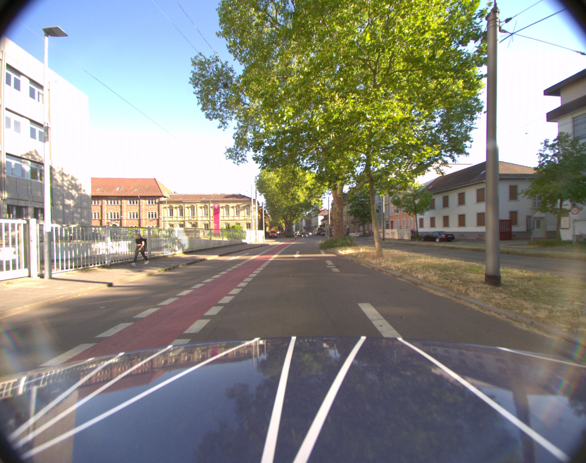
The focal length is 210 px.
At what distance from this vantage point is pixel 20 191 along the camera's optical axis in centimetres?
2211

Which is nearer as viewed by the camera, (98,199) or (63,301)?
(63,301)

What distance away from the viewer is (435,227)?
35.8m

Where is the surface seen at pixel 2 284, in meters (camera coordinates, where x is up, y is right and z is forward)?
(-1.57, -9.09, 6.42)

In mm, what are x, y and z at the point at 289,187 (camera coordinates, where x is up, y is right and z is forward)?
(4738, -503, 21293)

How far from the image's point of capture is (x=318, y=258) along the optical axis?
1268 cm

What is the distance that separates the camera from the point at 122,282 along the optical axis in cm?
741

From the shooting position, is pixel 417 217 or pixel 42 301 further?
pixel 417 217

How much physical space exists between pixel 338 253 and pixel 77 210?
36053mm

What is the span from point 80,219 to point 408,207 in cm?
4849

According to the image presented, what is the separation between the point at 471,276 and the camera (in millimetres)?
6343

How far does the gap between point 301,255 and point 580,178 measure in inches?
886

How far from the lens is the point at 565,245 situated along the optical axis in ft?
53.8

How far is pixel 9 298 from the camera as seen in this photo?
5565mm

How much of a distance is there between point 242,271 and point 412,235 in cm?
3394

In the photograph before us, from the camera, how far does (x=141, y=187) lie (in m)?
54.9

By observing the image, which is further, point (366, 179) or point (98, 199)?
point (98, 199)

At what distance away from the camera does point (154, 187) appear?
55146 millimetres

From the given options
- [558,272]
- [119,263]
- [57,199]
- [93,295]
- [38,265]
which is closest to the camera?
[93,295]

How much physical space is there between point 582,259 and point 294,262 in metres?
13.6

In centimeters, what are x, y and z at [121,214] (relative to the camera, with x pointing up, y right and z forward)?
(494, -4413, 5268)

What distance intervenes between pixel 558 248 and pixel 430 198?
65.2ft

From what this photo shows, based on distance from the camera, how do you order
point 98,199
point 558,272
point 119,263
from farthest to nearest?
point 98,199 > point 119,263 > point 558,272
